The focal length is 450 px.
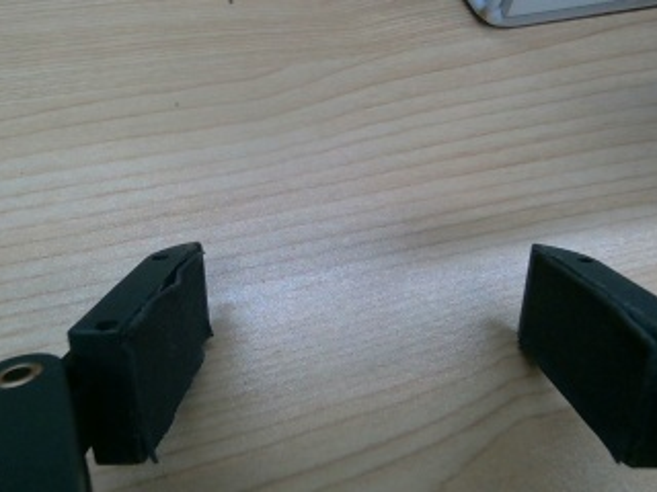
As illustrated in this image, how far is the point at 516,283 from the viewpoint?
11.2 centimetres

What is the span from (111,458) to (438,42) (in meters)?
0.15

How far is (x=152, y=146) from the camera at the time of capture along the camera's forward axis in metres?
0.13

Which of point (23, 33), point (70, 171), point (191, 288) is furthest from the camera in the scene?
point (23, 33)

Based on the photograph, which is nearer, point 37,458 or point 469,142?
point 37,458

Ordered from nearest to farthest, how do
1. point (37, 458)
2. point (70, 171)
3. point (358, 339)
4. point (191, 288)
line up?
point (37, 458) → point (191, 288) → point (358, 339) → point (70, 171)

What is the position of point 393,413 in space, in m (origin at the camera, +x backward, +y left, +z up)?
(-0.096, -0.014, -0.036)

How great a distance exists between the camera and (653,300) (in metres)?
0.07

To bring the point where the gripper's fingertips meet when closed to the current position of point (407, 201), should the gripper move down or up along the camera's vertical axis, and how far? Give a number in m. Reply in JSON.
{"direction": "up", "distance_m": 0.020}

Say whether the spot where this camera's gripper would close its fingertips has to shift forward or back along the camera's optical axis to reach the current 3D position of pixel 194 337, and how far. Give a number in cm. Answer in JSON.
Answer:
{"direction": "back", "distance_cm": 3.2}

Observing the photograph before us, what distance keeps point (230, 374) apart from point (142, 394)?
0.04m

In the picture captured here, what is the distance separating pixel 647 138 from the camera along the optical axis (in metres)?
0.14

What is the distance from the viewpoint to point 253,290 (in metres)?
0.11

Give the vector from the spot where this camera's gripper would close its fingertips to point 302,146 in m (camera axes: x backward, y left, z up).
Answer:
(-0.018, 0.015, 0.037)

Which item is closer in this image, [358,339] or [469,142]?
[358,339]

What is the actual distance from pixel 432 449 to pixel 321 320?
0.120ft

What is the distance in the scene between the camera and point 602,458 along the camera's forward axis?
0.09 meters

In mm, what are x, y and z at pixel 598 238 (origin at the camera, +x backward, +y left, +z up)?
(-119, -71, 2)

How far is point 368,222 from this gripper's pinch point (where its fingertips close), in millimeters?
15

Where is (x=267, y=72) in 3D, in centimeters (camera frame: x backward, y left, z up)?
(-14.7, 2.0, 5.7)

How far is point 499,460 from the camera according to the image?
0.302 feet

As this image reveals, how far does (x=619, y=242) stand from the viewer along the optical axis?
11.8 centimetres

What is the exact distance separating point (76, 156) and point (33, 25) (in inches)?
2.71

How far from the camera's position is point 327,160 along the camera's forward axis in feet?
0.42

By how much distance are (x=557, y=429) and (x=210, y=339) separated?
0.258ft

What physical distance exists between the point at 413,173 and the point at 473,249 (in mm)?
28

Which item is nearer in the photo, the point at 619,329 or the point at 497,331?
the point at 619,329
